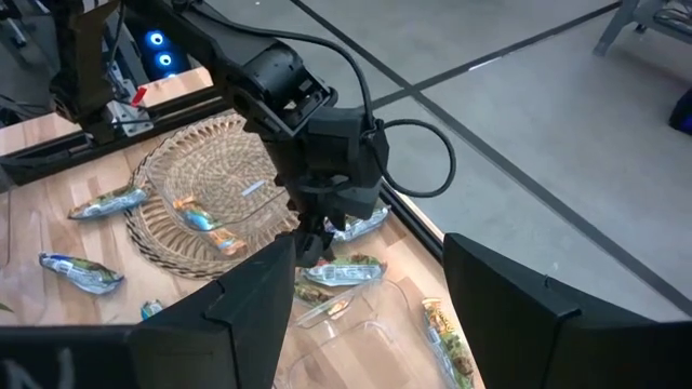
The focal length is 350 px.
depth of pixel (225, 199): 60.4 centimetres
depth of pixel (65, 39): 44.2 centimetres
depth of pixel (249, 250): 54.6 centimetres
